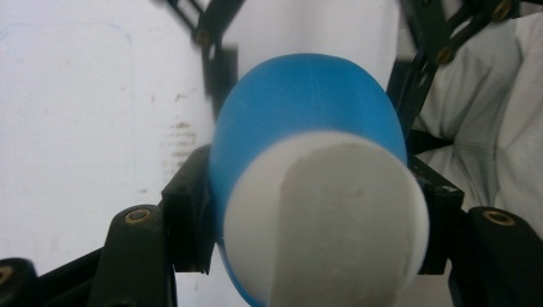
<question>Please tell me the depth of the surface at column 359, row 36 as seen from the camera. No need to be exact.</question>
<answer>30 cm.</answer>
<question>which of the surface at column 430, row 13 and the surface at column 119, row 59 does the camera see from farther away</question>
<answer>The surface at column 119, row 59.</answer>
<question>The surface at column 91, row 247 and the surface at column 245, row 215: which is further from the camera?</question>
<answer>The surface at column 91, row 247.</answer>
